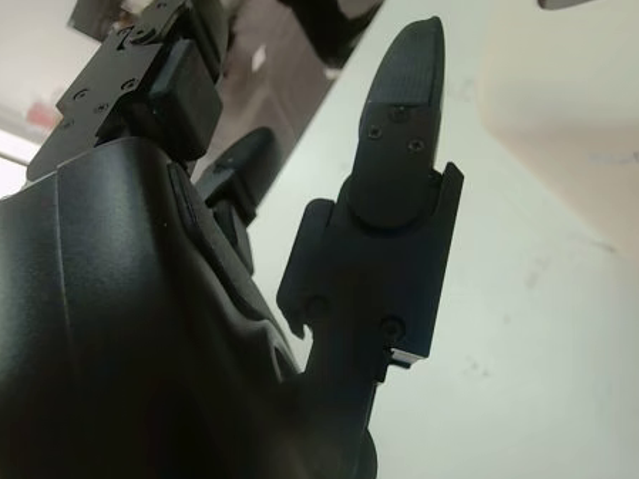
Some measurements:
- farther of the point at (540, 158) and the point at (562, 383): The point at (562, 383)
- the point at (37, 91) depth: 3282 millimetres
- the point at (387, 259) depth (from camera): 81 millimetres
